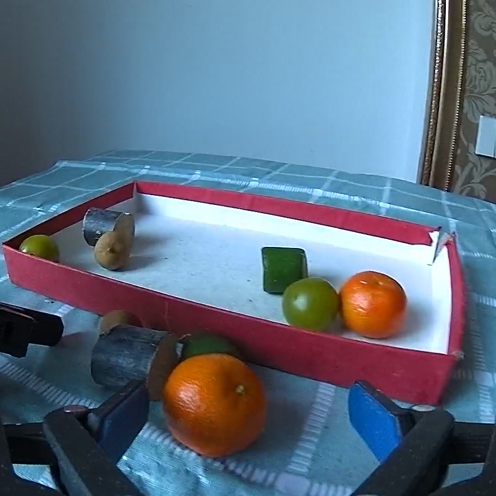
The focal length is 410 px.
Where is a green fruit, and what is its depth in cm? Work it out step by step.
Position in the image: (312, 303)
Edges: (282, 304), (339, 304)
Span in the image = 339 - 282 = 57 px
Physical span ~ 3.4 cm
Distance from the camera = focal length * physical span / span in the image = 410 * 3.4 / 57 = 24.5 cm
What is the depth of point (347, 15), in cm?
73.2
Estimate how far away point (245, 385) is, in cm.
16.0
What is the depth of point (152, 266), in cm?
31.7
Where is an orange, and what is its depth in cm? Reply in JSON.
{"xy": [215, 397], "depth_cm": 15.2}
